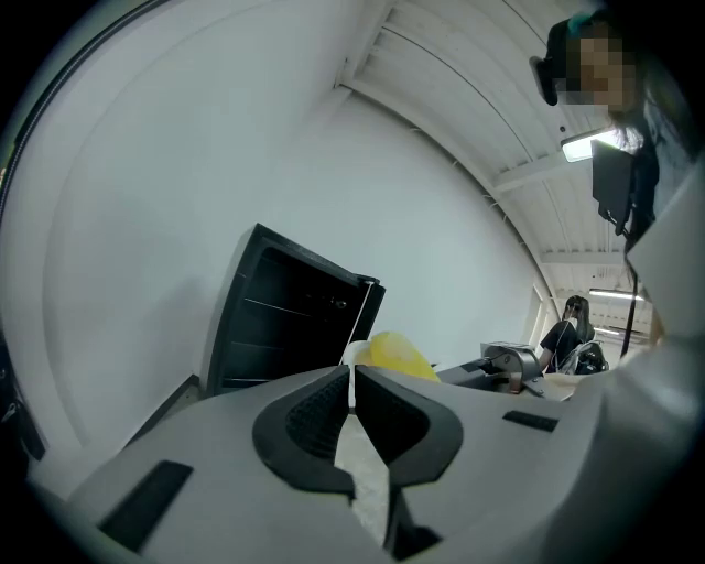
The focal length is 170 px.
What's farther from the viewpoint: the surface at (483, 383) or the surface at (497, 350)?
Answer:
The surface at (497, 350)
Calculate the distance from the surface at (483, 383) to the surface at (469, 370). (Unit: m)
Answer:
Approx. 0.021 m
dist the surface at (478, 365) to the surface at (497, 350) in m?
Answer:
Approx. 0.034 m
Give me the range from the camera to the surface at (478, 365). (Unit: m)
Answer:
Approx. 0.156 m
